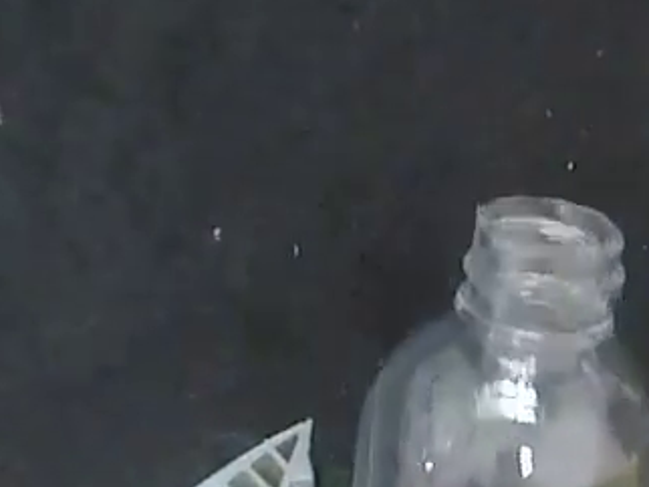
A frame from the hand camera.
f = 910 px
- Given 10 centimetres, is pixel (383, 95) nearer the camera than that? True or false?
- false
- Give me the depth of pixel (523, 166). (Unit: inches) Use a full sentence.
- Relative to the camera, pixel (523, 166) sits at a depth of 5.0 inches.
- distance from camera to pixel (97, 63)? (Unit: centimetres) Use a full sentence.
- The range from the camera to pixel (97, 63) is 12.6 centimetres.
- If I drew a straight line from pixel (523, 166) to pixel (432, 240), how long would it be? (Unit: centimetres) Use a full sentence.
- Pixel (432, 240) lies at a distance from pixel (523, 166) of about 1.7 centimetres.
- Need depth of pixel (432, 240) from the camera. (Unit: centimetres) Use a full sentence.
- Pixel (432, 240) is at a depth of 13.3 centimetres.
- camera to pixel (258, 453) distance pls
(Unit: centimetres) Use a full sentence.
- In camera coordinates, pixel (258, 453) has a depth of 12.0 centimetres.
